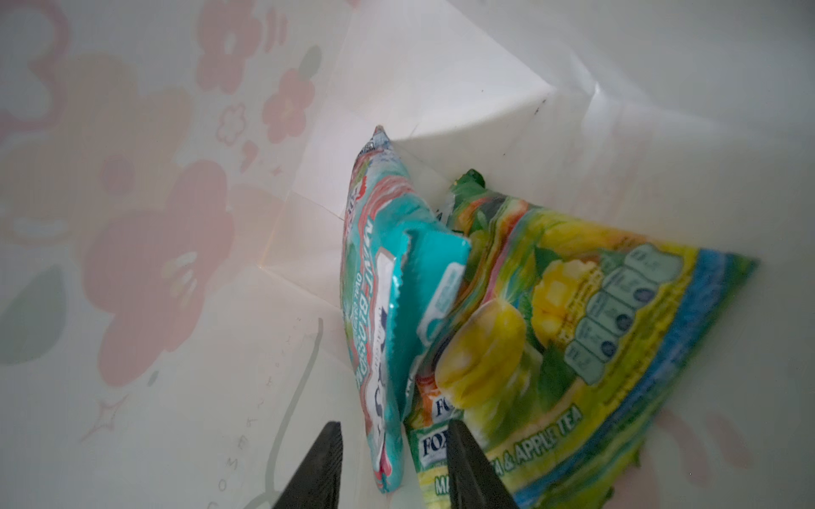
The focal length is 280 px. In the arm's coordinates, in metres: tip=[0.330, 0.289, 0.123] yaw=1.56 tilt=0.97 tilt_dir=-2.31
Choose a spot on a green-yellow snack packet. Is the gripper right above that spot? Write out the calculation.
Green-yellow snack packet: at (587, 306)
Spot straight below the gripper: (465, 405)
Offset right in the picture ≈ 0.049 m
Offset up in the picture ≈ 0.040 m
Picture right, in the arm's axes = (cos(yaw), sin(yaw)) = (cos(1.56), sin(1.56)) = (0.011, 1.000)
Picture up, in the arm's axes = (-sin(yaw), cos(yaw)) = (-1.000, 0.011)
Move = offset right * picture right + offset up * picture up = 0.049 * (0.011, 1.000) + 0.040 * (-1.000, 0.011) = (-0.039, 0.049) m
Goal = tip + move = (0.330, 0.289) + (-0.039, 0.049) = (0.291, 0.338) m
Distance to move = sqrt((-0.039)^2 + 0.049^2) = 0.063 m
Lined up (within 0.02 m)? 0.063 >= 0.02, so no
